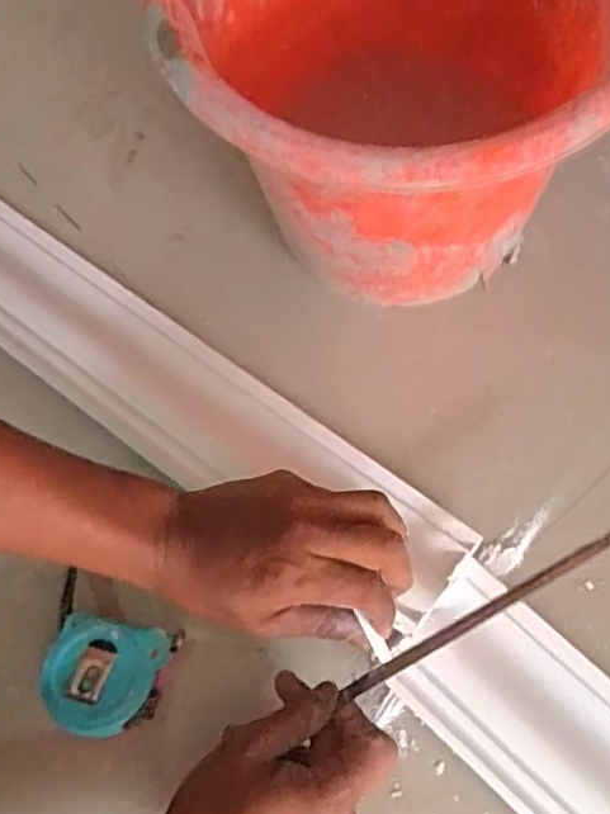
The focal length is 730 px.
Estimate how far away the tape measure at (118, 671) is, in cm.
42.4
